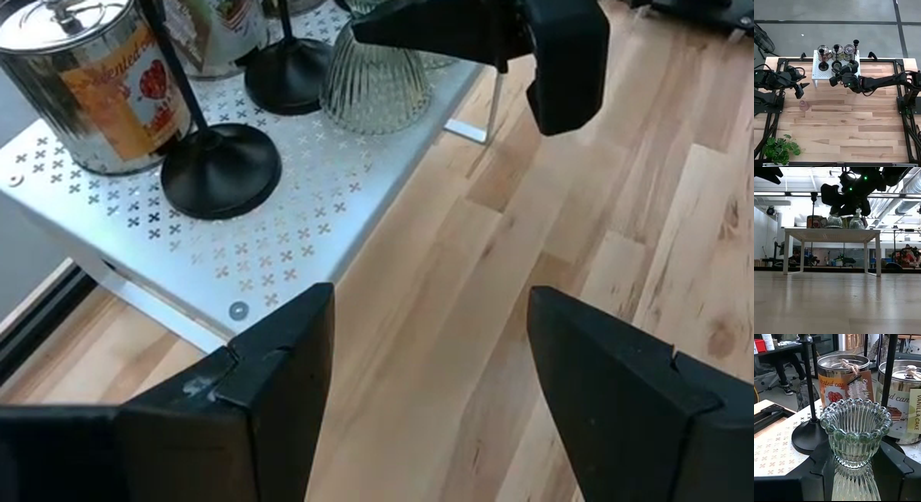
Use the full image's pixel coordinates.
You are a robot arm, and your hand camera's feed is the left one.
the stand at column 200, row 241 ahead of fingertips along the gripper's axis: 0.155 m.
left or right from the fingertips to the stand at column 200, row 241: Left.
